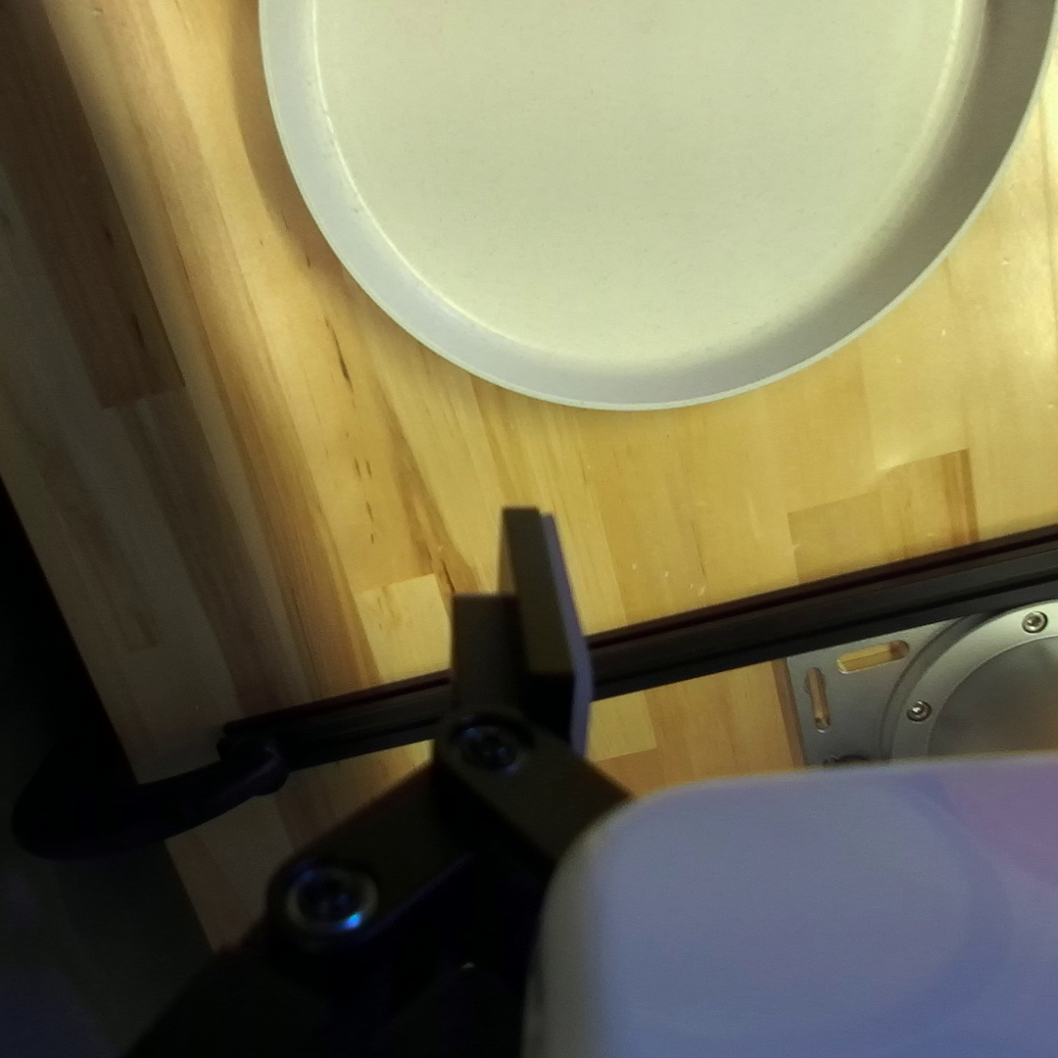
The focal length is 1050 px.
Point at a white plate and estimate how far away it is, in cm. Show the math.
Pixel: (656, 177)
Edge pixels: (307, 204), (980, 204)
Size in pixels = 980 - 307 = 673 px
Physical size ≈ 22.2 cm
Depth = focal length × physical size / size in pixels = 1050 × 22.2 / 673 = 34.6 cm
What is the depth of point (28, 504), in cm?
41.7
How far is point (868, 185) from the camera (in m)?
0.360
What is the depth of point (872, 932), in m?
0.067
